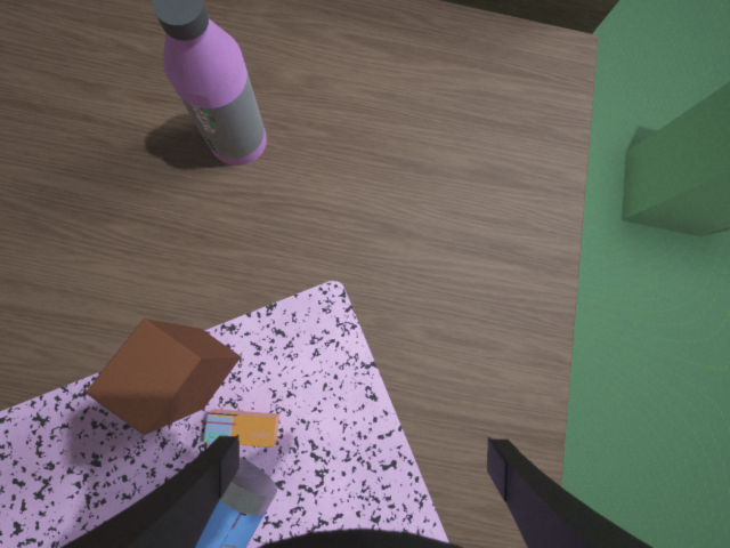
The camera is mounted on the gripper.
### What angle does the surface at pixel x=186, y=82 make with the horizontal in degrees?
roughly 65 deg

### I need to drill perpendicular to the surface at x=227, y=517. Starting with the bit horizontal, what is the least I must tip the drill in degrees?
roughly 77 deg

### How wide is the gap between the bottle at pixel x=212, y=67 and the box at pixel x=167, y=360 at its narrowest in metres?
roughly 0.162m

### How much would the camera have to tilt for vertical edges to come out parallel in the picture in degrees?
roughly 79 deg

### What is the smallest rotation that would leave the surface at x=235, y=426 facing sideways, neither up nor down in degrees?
roughly 90 deg

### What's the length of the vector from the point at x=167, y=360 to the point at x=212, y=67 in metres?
roughly 0.199m

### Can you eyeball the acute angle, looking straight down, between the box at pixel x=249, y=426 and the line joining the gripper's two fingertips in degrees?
roughly 4 deg

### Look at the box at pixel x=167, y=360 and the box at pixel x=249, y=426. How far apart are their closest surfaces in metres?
roughly 0.008m

